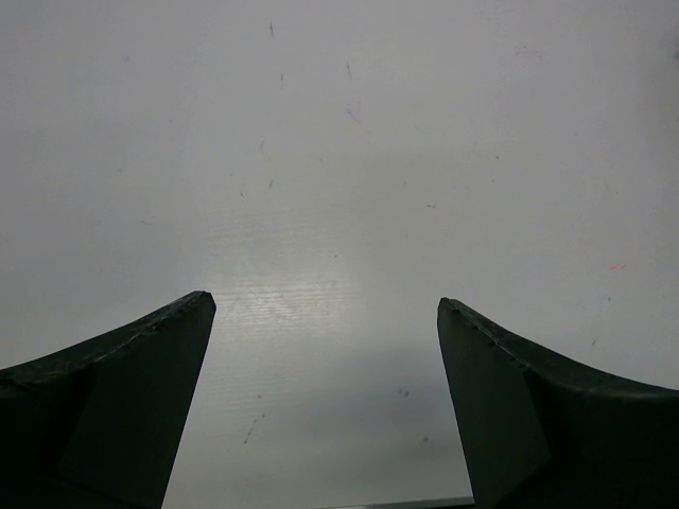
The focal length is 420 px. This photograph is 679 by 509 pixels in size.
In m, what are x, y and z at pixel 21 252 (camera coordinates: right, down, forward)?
(-0.280, -0.005, 0.363)

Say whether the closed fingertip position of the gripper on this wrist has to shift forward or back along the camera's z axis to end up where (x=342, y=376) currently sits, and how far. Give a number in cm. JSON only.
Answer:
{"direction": "forward", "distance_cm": 19.3}

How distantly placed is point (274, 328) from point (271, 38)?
27.5 cm

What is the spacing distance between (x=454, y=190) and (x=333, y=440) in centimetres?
23.6

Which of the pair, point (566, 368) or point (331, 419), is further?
point (331, 419)

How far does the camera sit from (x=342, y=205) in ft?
1.208

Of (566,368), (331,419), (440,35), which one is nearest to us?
(566,368)

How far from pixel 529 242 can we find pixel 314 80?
24.5cm

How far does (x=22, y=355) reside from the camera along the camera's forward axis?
1.140 feet

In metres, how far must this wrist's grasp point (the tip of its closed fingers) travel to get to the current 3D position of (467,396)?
0.058

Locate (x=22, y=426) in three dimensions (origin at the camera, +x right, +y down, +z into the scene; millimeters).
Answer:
(-48, 25, 62)

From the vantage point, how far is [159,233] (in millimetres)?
365

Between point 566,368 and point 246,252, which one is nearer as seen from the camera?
point 566,368

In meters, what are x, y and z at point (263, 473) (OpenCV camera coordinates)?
(-0.060, 0.171, 0.329)

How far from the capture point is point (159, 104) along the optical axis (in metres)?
0.388

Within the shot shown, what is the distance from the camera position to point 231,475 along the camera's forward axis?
329mm

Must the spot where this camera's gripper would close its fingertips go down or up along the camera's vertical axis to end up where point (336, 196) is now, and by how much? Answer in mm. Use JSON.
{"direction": "up", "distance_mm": 71}

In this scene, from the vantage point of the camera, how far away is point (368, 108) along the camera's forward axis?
0.384m

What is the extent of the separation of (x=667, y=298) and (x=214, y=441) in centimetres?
39.7

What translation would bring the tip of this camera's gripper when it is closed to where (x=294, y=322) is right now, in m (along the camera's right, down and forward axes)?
(-0.032, 0.038, 0.201)

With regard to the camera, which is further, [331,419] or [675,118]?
[675,118]

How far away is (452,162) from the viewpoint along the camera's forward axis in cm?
37.4

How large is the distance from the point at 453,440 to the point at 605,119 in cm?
31.8

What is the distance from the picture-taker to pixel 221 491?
0.327m

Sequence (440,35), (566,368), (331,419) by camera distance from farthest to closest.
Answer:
(440,35) > (331,419) > (566,368)

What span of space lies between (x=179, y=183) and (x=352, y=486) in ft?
0.967

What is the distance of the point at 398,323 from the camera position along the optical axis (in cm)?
34.9
